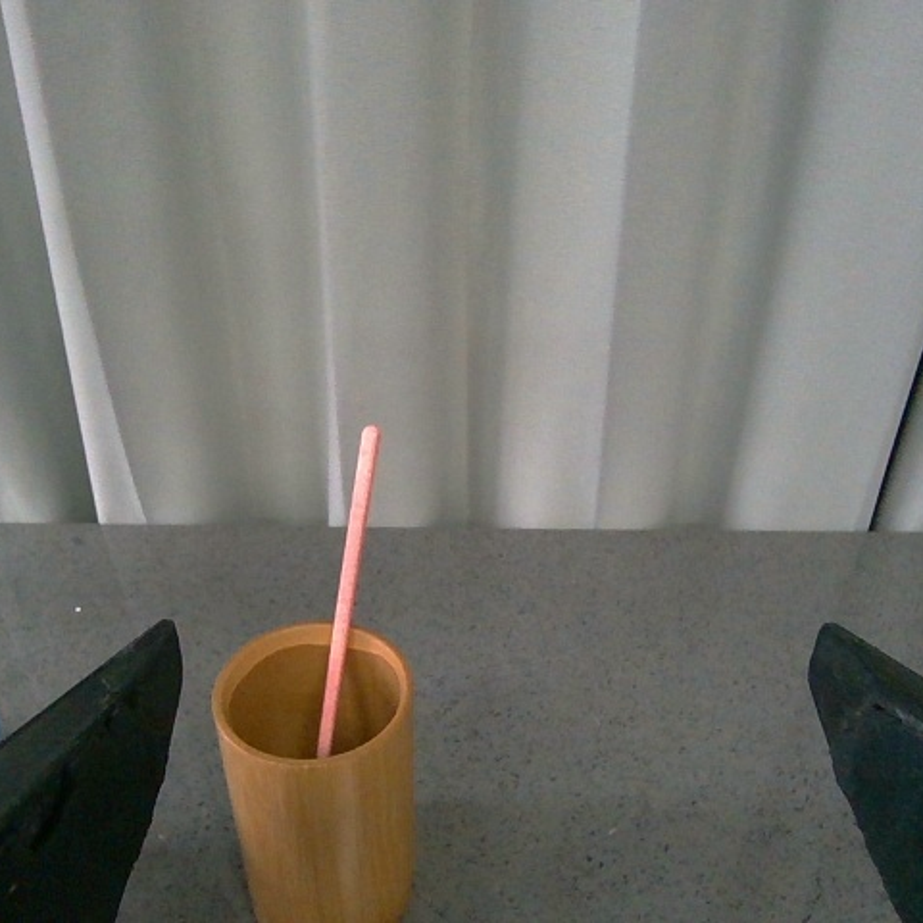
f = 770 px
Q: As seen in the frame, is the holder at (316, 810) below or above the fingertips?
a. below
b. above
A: a. below
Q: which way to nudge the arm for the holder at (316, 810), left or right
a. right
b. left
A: b. left
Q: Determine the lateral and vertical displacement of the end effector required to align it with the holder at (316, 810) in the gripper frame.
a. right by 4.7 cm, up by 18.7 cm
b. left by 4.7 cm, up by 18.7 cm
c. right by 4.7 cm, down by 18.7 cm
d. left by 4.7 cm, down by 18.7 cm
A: d. left by 4.7 cm, down by 18.7 cm
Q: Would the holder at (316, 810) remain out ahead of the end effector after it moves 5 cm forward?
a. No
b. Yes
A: b. Yes
